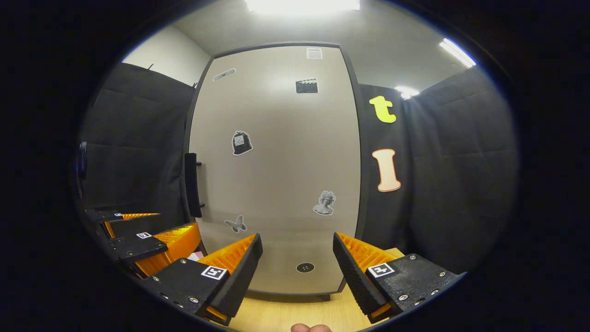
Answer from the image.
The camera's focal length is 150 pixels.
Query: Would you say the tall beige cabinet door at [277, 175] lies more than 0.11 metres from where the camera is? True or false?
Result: True
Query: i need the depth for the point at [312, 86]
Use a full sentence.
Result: The estimated depth of the point at [312, 86] from the camera is 0.251 metres.
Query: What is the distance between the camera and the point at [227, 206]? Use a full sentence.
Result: The camera sees the point at [227, 206] at a depth of 0.257 metres.
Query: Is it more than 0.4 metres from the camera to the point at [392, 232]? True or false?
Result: True
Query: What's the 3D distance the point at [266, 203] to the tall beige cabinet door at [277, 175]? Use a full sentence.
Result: The distance of the point at [266, 203] from the tall beige cabinet door at [277, 175] is about 0.060 metres.
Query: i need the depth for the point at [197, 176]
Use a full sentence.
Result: The depth of the point at [197, 176] is 0.257 metres.
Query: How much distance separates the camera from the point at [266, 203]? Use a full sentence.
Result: The point at [266, 203] lies at roughly 0.255 metres from the camera.
